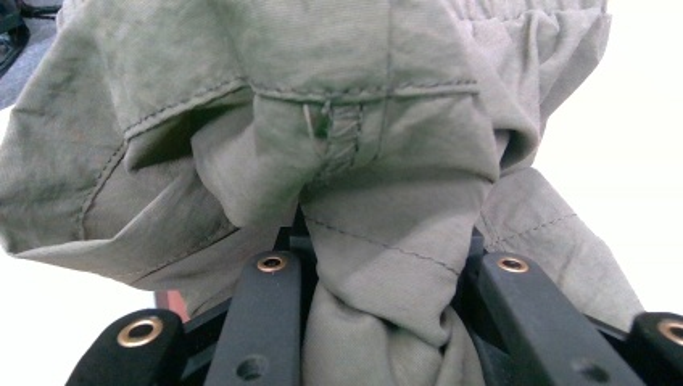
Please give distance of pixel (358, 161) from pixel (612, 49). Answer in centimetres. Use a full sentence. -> distance from pixel (358, 161) to pixel (612, 49) is roughly 36 cm
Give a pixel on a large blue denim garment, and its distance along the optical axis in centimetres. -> There isn't a large blue denim garment in this view.
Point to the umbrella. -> I don't see the umbrella anywhere in the frame.
